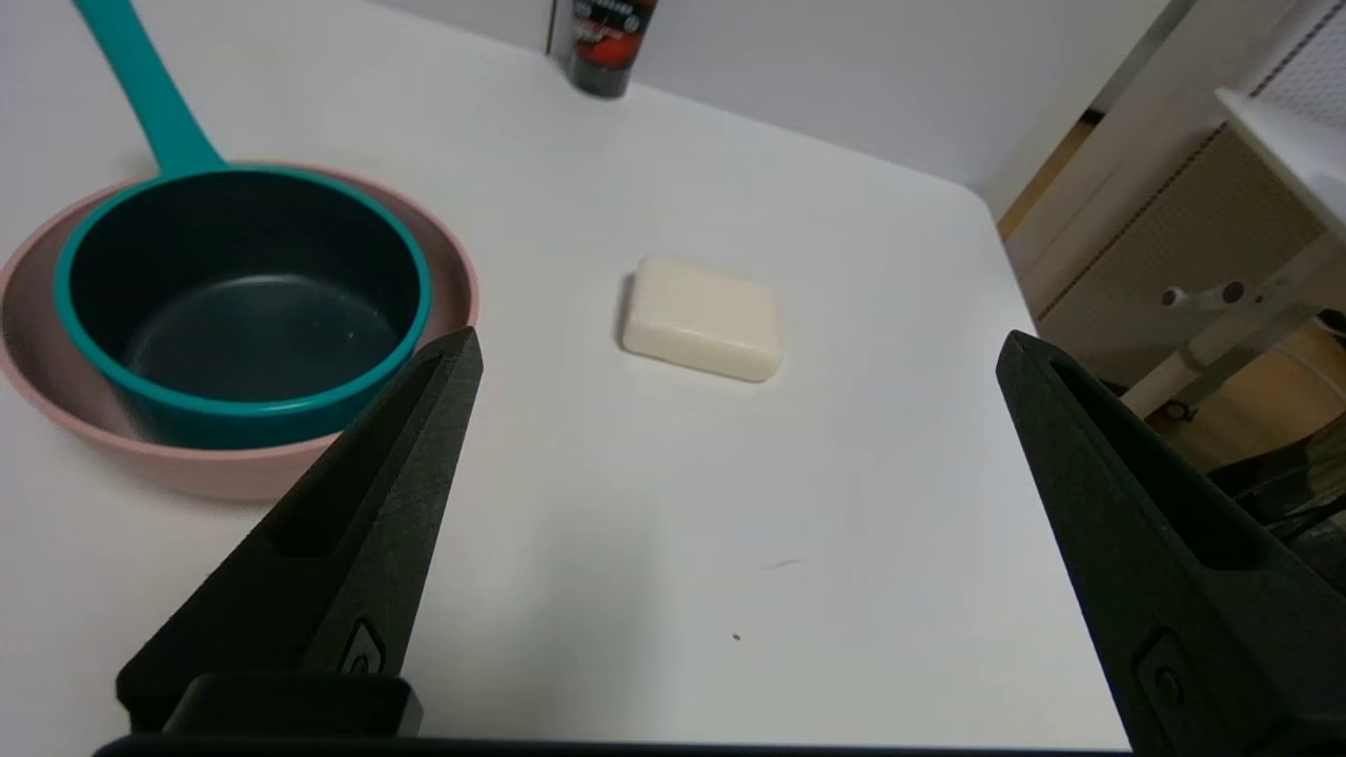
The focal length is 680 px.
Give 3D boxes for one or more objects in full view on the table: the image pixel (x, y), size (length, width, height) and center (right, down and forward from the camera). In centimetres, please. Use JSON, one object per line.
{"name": "white soap bar", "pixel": [681, 312], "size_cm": [8.4, 5.3, 2.9], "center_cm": [1.6, -2.9, 38.0]}

